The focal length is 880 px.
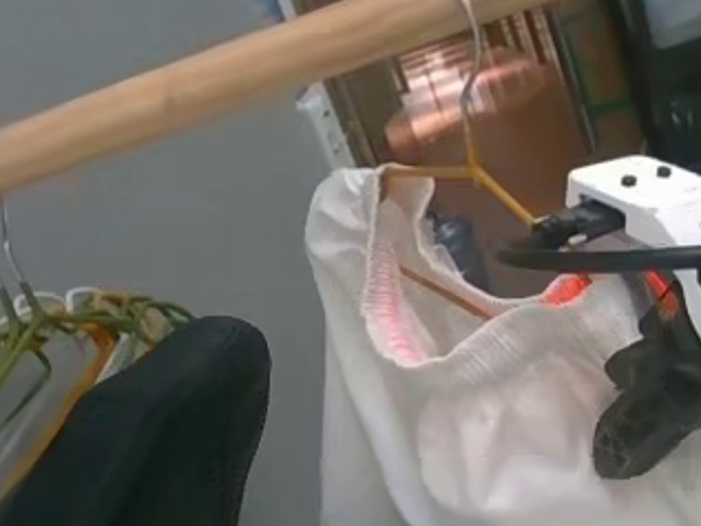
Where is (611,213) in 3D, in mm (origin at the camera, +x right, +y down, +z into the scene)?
(89, -17, 288)

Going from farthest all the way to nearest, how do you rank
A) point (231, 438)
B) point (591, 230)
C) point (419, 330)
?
point (419, 330) → point (591, 230) → point (231, 438)

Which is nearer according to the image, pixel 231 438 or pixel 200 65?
pixel 231 438

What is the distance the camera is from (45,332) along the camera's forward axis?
1.404ft

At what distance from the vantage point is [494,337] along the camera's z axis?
327mm

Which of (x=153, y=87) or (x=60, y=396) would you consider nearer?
(x=153, y=87)

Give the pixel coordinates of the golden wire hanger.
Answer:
(487,182)

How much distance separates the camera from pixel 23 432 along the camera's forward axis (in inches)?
15.78

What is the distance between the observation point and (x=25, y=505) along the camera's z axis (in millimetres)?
71

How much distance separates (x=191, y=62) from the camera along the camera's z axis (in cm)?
32.4

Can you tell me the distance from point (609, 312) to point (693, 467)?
80 mm

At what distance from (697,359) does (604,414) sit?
6.4 cm

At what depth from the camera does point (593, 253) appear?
0.898ft

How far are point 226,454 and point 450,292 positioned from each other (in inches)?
11.43

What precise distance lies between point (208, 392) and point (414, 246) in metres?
0.29

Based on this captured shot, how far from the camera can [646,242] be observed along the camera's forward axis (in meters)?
0.28

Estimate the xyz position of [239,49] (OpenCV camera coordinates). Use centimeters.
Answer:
(-3.8, -7.5, 31.5)

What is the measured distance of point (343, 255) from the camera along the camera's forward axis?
1.223 feet
